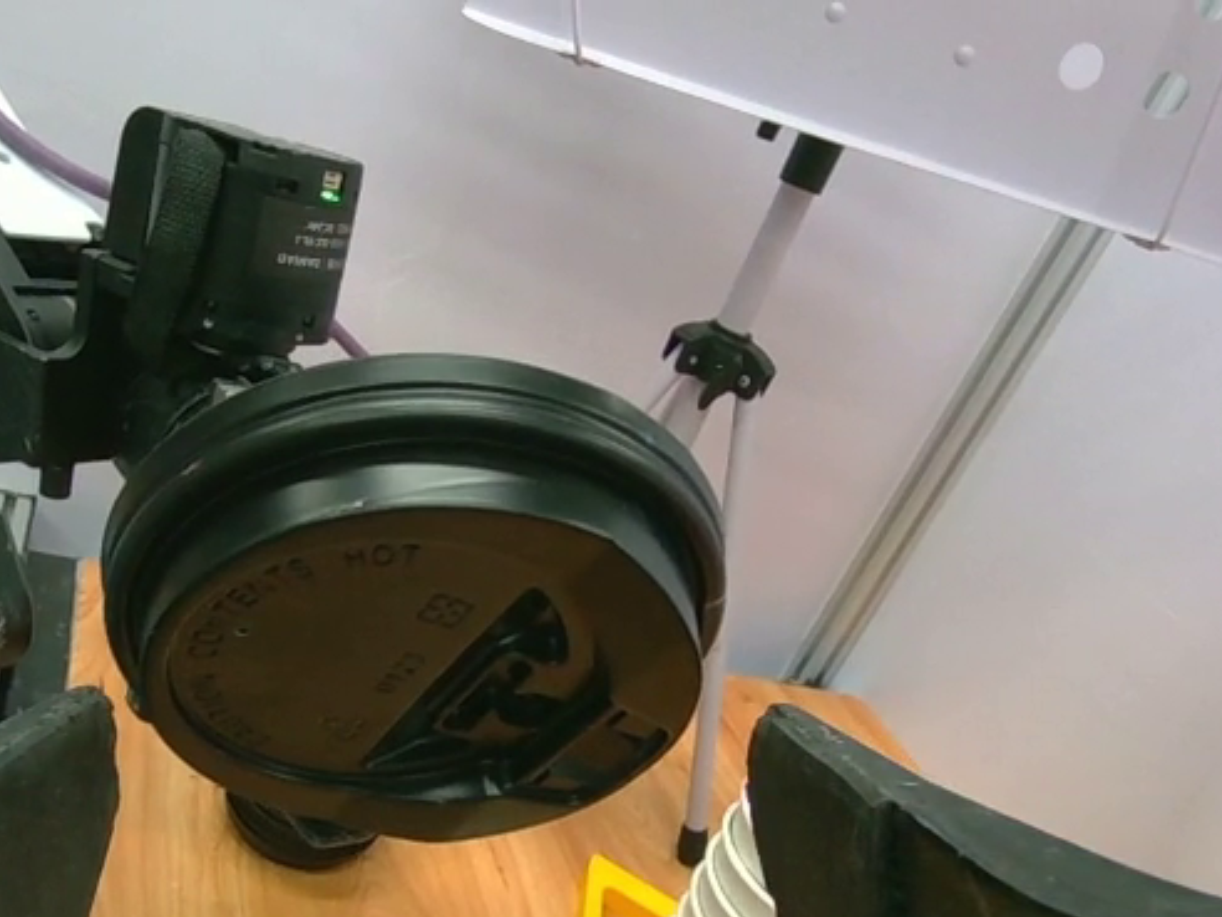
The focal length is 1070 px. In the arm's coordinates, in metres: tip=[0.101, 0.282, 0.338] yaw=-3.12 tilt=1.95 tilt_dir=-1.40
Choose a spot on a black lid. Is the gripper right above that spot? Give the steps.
Black lid: at (416, 565)
Where the gripper would land: (431, 719)
Error right in the picture ≈ -0.010 m
Error up in the picture ≈ -0.010 m, after correcting for the viewing angle (in raw pixels, the point is above the landing spot)
Picture right, in the arm's axes = (cos(yaw), sin(yaw)) = (cos(-3.12), sin(-3.12)) = (-1.000, -0.022)
Picture up, in the arm's axes = (-sin(yaw), cos(yaw)) = (0.022, -1.000)
Move = error right * picture right + error up * picture up = -0.010 * (-1.000, -0.022) + (-0.010) * (0.022, -1.000) = (0.010, 0.010) m
New position = tip + move = (0.101, 0.282) + (0.010, 0.010) = (0.111, 0.292) m
Length of the move = sqrt(0.010^2 + 0.010^2) = 0.014 m
Lined up (within 0.02 m)? 0.014 < 0.02, so yes
